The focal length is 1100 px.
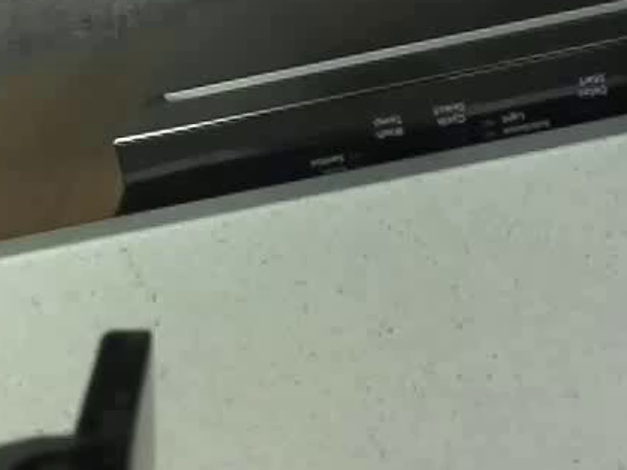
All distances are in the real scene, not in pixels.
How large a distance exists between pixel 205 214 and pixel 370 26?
273mm

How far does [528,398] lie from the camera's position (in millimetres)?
528

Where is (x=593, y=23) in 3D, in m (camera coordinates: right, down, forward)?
(0.141, -0.108, 0.571)

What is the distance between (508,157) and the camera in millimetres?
485

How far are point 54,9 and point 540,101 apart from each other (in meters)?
0.898

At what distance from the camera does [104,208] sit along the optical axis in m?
0.573

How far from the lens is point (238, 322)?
50.9cm

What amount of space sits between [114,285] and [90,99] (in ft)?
1.311

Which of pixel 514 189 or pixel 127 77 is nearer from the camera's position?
pixel 514 189

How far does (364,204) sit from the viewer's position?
1.607 feet

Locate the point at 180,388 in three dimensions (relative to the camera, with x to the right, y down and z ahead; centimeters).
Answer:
(-6.4, 7.3, 52.0)

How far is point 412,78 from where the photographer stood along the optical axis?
52.9 cm

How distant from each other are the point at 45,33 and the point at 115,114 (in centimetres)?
55.8

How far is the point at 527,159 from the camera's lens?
1.587 feet

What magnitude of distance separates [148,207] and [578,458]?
0.243 metres

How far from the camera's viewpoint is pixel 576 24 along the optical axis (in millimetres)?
572

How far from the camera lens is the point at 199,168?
541mm

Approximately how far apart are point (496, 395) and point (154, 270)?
0.563 ft

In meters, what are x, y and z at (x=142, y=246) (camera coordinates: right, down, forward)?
(-0.078, 0.005, 0.493)
